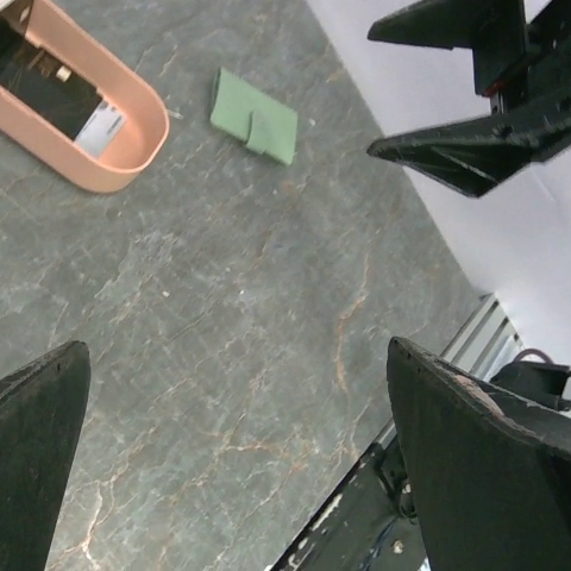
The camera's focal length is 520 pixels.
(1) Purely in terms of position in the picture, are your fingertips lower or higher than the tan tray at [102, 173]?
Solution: lower
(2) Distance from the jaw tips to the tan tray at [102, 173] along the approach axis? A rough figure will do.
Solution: 0.22 meters
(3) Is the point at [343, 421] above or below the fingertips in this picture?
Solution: below
